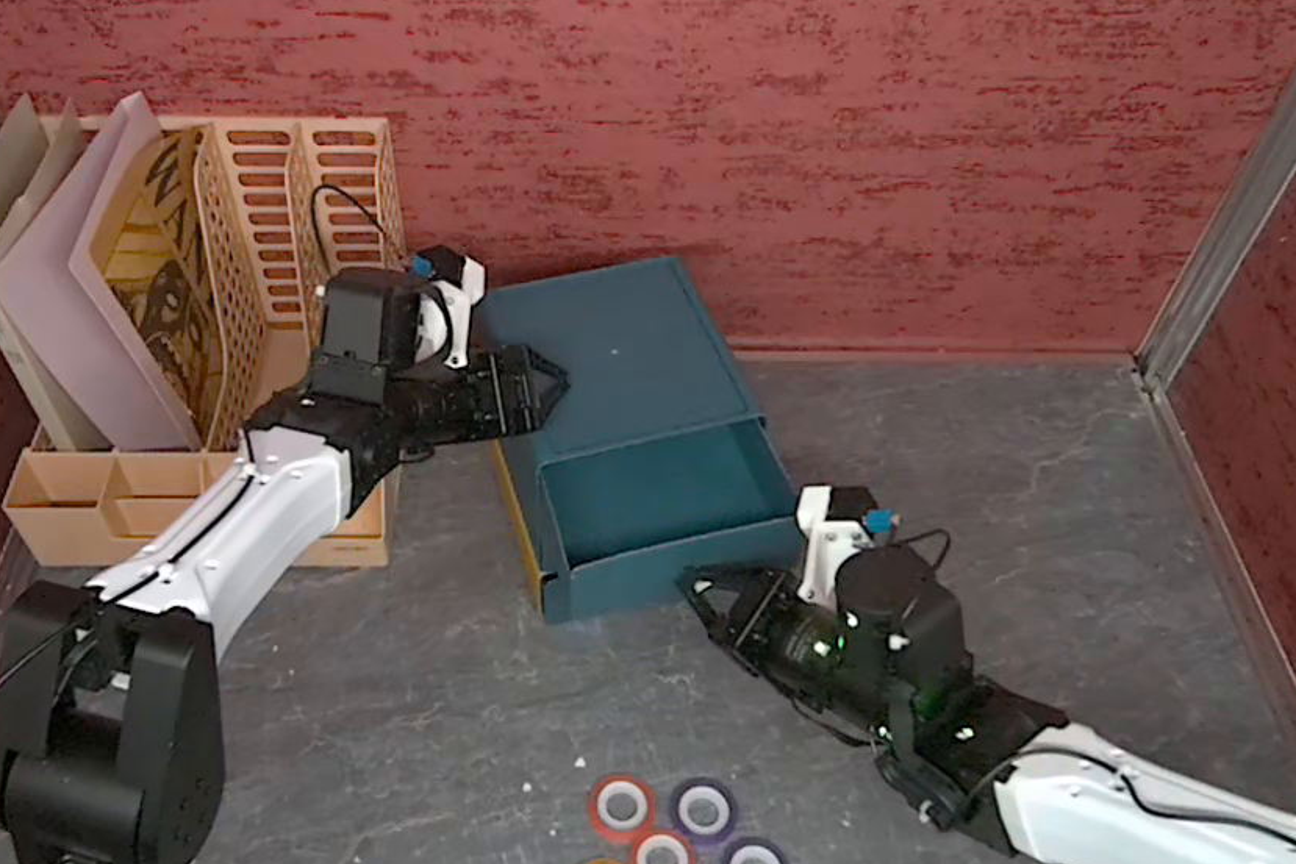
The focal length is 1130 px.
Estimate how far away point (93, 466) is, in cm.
102.1
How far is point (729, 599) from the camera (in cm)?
80.5
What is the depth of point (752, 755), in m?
0.948
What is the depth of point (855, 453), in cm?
115.5
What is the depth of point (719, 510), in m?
0.915
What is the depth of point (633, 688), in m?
0.986
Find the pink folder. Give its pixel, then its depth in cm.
(105, 400), 99.8 cm
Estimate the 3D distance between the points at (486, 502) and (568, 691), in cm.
21.8
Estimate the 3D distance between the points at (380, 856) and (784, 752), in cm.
34.1
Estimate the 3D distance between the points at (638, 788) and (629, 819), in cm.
2.6
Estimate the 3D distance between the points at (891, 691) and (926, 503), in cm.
51.3
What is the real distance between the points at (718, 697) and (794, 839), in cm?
13.5
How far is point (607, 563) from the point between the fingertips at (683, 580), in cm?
6.7
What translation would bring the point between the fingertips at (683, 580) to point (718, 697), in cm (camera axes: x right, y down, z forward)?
4.5, 11.7, 14.7
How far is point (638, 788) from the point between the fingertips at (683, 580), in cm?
19.8
